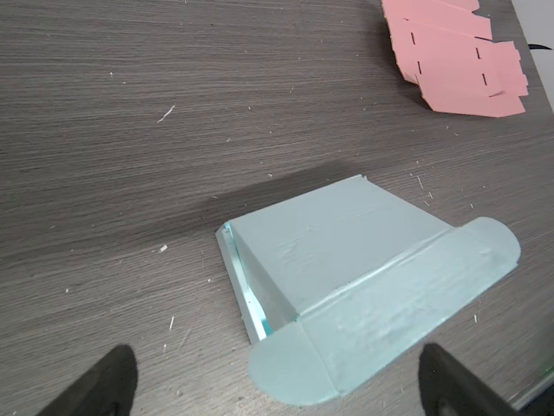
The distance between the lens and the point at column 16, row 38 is 23.7 centimeters.
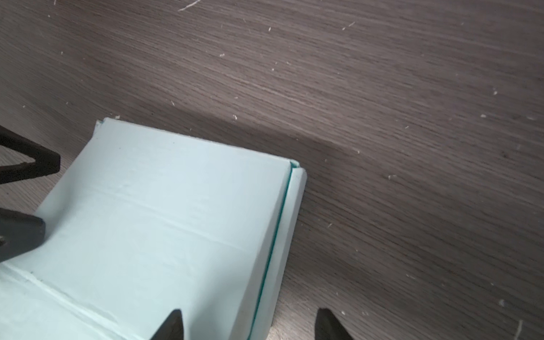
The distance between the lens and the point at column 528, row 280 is 13.8 centimeters.
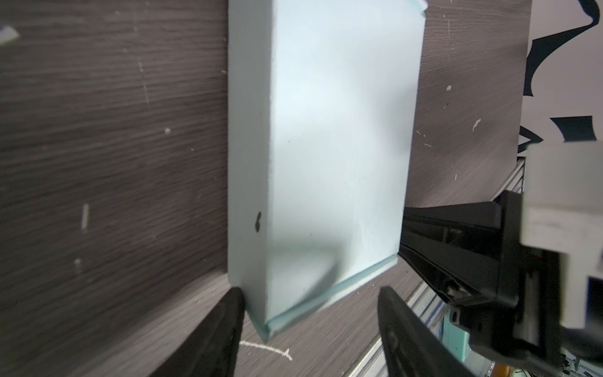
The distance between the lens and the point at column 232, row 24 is 9.6 centimeters.
